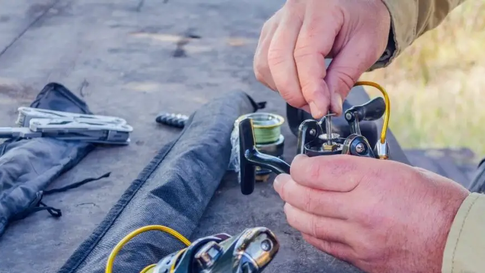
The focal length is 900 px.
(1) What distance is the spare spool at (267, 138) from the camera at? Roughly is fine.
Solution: 66 cm
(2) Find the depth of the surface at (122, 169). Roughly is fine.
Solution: 70 cm
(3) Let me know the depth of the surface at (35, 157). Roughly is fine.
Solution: 67 cm
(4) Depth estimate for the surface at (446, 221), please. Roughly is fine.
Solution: 45 cm
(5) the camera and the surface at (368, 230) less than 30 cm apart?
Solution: nope
